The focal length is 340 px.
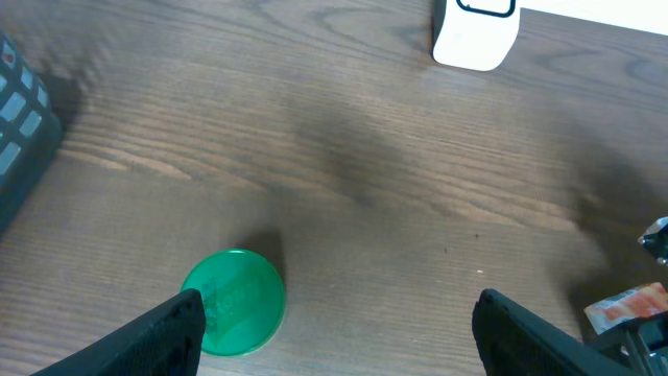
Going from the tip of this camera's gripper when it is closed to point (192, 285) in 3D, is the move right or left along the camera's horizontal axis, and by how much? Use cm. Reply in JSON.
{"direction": "left", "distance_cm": 8.7}

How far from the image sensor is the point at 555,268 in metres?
0.34

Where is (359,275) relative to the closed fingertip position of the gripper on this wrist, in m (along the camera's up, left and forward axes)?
(-0.045, -0.022, 0.214)

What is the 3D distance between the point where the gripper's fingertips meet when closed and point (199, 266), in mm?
146

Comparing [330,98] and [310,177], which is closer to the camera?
[310,177]

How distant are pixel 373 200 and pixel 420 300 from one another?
104 millimetres

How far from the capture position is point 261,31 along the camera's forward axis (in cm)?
40.9

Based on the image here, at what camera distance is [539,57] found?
0.46m

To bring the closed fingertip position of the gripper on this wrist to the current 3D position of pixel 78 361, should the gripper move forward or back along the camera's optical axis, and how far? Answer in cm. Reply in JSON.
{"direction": "back", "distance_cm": 3.6}

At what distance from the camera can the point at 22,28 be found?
0.37 meters

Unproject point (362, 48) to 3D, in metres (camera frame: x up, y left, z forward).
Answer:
(0.174, -0.032, 0.421)

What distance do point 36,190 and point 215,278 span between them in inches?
8.64

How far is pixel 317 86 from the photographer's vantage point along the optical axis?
38.8 cm

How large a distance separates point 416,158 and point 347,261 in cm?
13.8

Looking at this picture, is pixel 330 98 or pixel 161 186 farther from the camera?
pixel 330 98

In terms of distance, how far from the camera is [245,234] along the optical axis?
0.31 m

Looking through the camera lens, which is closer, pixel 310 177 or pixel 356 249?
pixel 356 249

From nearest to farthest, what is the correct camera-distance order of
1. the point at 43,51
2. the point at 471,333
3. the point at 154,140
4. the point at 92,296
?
the point at 92,296, the point at 471,333, the point at 154,140, the point at 43,51

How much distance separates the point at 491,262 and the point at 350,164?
17.0 centimetres

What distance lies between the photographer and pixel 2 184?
26.0cm

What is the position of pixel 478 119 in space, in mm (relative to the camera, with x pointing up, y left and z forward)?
(82, -168, 401)

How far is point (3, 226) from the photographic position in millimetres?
280

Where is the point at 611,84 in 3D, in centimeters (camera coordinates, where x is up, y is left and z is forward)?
(14.2, -37.5, 45.8)

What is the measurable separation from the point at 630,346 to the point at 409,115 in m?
0.28

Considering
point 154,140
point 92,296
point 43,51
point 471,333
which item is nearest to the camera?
point 92,296

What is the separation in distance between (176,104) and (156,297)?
0.19 metres

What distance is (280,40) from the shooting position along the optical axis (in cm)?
40.8
